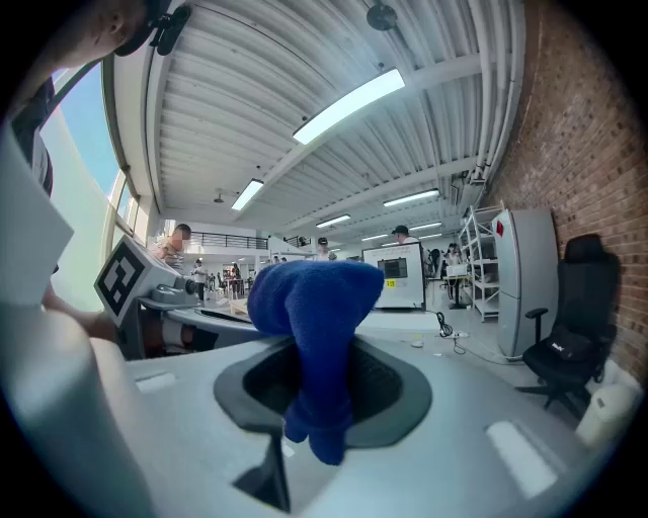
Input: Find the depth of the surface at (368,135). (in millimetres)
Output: Approximately 1824 millimetres
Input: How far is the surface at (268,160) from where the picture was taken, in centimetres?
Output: Approximately 215.8 centimetres
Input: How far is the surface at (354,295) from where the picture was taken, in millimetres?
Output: Approximately 91 millimetres
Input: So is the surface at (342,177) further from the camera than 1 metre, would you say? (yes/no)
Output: Yes
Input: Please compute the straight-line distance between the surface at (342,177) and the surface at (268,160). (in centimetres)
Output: Approximately 144.3 centimetres
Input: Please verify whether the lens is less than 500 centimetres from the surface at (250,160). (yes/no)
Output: Yes
